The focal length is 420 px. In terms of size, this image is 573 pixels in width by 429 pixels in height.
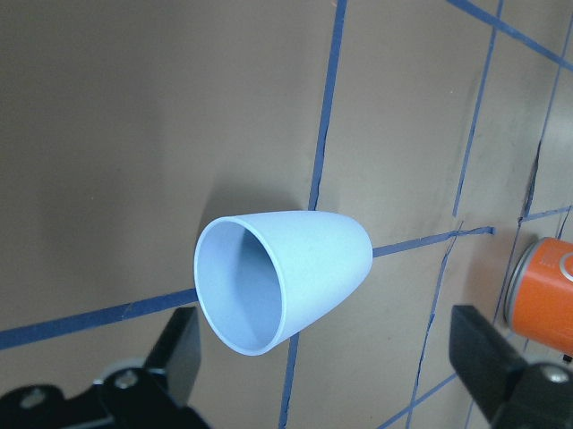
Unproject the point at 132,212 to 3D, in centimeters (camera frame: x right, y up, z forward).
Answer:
(-8.7, 0.0, 22.6)

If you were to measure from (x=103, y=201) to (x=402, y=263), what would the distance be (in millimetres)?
314

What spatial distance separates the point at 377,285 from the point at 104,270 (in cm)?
27.1

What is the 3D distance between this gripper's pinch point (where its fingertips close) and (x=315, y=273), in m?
0.071

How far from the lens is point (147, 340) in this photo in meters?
0.253

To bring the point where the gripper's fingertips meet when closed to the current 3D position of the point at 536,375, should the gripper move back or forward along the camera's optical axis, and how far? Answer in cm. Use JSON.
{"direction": "back", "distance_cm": 6.1}

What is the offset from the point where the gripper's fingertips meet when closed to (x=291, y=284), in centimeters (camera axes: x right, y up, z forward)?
(-1.3, 0.2, 5.4)

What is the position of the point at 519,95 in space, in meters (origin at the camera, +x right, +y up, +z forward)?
(0.288, 0.151, 0.533)

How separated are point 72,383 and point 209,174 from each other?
138 millimetres

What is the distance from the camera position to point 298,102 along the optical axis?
11.26 inches

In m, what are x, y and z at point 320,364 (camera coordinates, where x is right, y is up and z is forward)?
(0.024, -0.139, 0.383)

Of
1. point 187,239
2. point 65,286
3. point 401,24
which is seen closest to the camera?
point 65,286

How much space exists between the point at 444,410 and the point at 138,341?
0.564 metres

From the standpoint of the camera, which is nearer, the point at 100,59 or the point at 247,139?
the point at 100,59

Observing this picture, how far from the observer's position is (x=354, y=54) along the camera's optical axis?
0.311 m

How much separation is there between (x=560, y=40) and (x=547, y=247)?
12.80 inches

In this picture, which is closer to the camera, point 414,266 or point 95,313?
point 95,313

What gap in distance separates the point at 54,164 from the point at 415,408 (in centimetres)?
54.7

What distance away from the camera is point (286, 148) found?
289 millimetres

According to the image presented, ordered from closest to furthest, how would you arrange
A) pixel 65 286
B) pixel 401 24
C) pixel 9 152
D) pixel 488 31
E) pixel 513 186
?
pixel 9 152 → pixel 65 286 → pixel 401 24 → pixel 488 31 → pixel 513 186

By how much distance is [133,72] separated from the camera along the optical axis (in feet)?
0.683

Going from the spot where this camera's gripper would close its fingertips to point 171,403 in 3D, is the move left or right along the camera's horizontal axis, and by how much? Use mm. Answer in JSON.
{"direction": "left", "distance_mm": 36}

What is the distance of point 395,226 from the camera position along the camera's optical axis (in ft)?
1.349

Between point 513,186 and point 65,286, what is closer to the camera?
point 65,286

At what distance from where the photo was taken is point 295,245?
8.96 inches

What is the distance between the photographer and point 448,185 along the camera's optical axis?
18.24 inches

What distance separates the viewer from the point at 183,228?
0.819ft
